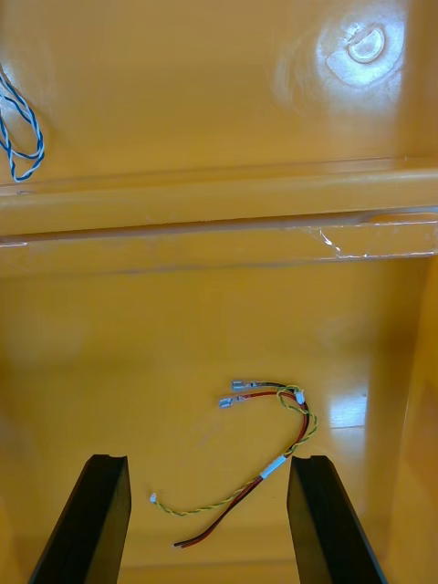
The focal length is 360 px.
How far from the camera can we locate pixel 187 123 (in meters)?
0.190

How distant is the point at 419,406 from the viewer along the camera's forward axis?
0.238 metres

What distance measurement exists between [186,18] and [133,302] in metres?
0.153

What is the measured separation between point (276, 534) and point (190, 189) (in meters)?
0.285

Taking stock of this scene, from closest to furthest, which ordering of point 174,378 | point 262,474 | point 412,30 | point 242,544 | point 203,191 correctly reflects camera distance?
point 203,191 < point 412,30 < point 174,378 < point 262,474 < point 242,544

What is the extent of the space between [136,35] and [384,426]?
28.9cm

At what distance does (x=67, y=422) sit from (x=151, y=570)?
6.21 inches

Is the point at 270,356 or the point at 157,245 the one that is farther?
the point at 270,356

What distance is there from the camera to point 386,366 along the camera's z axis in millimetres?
242

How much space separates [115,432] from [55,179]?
17.2cm

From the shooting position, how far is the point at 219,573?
0.292m

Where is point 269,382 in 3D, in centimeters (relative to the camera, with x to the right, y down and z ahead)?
(3.9, 6.2, 24.3)

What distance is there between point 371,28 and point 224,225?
134 mm

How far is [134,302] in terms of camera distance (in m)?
0.223

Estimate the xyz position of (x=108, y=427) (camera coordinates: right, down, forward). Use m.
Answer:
(-0.072, 0.095, 0.252)

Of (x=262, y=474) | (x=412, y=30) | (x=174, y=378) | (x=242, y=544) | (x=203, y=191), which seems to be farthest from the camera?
(x=242, y=544)

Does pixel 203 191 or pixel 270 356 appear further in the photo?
pixel 270 356

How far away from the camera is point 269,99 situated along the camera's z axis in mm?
187

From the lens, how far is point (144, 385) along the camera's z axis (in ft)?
0.792

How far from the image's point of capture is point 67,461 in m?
0.261

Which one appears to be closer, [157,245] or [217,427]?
[157,245]

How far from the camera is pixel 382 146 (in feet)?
0.643

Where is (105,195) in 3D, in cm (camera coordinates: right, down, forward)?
(-4.1, -3.8, 14.1)
